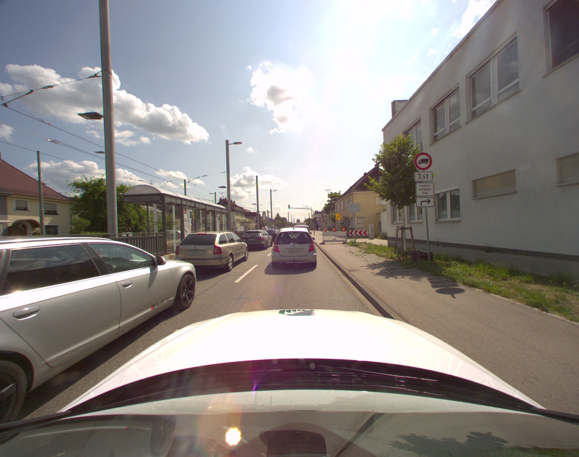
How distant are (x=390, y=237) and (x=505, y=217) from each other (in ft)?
34.9

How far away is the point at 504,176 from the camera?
8.79 m

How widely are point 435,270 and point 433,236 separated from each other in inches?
341

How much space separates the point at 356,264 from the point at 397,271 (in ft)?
5.87

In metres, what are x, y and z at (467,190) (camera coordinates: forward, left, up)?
(10.55, -8.45, 1.77)

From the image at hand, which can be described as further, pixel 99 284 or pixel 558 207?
pixel 558 207

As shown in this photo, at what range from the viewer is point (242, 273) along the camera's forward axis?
24.5 feet

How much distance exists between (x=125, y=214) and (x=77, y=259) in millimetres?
39766

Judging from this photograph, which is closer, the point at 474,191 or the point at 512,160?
the point at 512,160

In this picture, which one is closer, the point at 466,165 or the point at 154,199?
the point at 154,199

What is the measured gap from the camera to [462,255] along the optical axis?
865 centimetres

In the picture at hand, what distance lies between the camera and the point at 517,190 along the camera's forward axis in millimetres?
8177

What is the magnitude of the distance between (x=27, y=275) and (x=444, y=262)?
9.54m

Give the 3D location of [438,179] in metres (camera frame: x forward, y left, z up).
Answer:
(12.56, -8.43, 2.70)

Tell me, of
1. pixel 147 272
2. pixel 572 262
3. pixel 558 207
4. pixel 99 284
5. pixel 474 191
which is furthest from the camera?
pixel 474 191

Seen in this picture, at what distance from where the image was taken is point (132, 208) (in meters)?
35.8

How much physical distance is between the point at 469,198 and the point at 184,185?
3182cm

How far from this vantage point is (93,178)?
31.8 m

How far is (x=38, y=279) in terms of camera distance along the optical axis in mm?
2247

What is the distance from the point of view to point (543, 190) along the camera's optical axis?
7.30m

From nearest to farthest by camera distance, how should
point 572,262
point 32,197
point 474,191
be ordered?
point 572,262 < point 474,191 < point 32,197

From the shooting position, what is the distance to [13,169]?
27.4 m

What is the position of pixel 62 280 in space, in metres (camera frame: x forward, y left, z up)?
(2.41, 2.58, -0.59)
